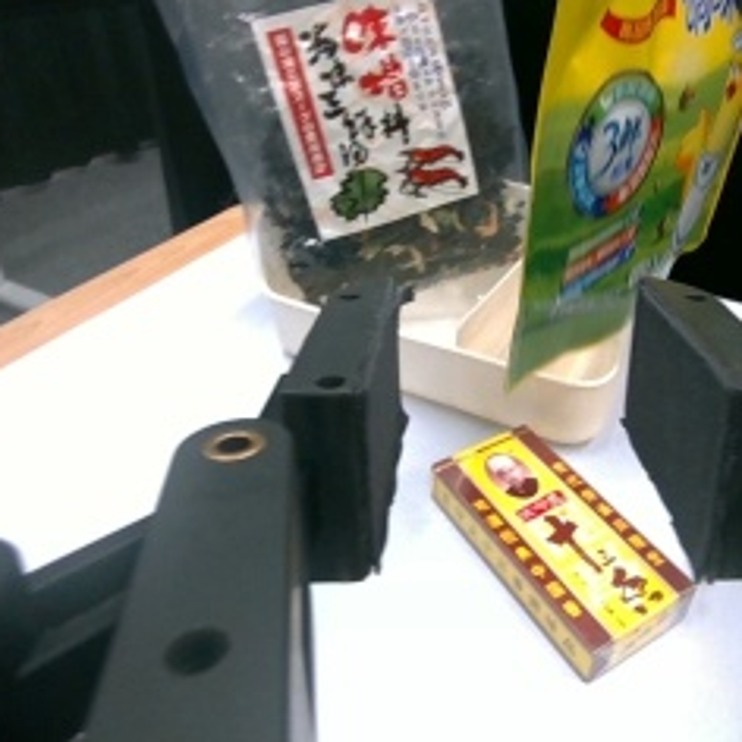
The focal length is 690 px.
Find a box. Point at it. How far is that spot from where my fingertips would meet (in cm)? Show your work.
Where the fingertips would meet: at (504, 335), depth ≈ 10.8 cm
Box: at (561, 548), depth ≈ 29.9 cm
Ahead = object depth - fingertip depth = 29.9 - 10.8 = 19.1 cm
Right of the fingertips ≈ 3.3 cm
Down from the fingertips ≈ 8.5 cm
Straight-line distance = sqrt(ahead^2 + right^2 + down^2) = sqrt(19.1^2 + 3.3^2 + 8.5^2) = 21.2 cm
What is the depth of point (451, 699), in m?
0.265
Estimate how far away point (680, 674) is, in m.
0.279
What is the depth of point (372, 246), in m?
0.411
